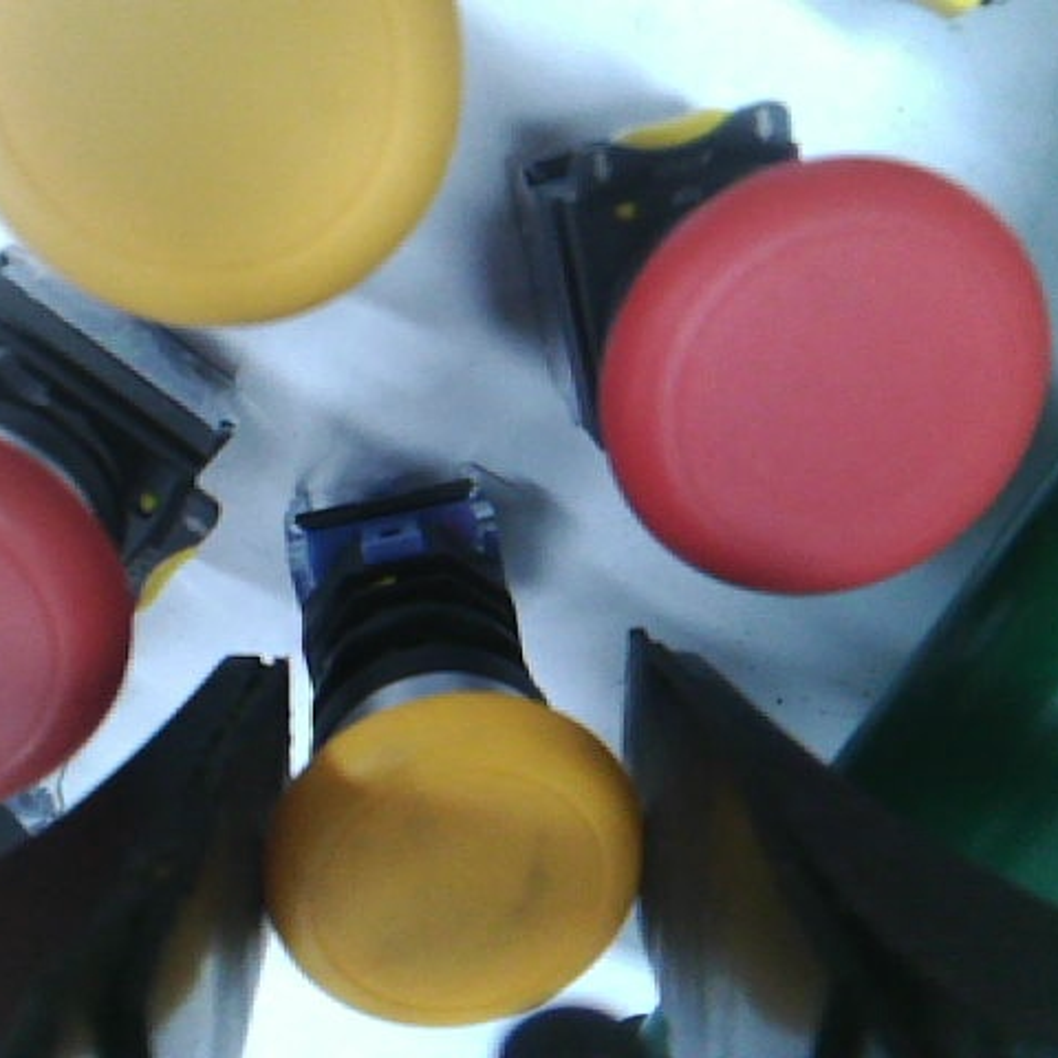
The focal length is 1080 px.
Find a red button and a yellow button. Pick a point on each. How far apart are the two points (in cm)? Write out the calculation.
Red button: pixel (827, 364), depth ≈ 9.0 cm
Yellow button: pixel (455, 858), depth ≈ 10.5 cm
Difference across the image ≈ 5.6 cm
Depth difference = 10.5 - 9.0 = 1.5 cm
Straight-line distance = √(difference across the image² + depth difference²) = √(5.6² + 1.5²) = 5.8 cm
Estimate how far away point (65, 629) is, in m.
0.09
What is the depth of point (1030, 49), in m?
0.16
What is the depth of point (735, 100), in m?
0.15
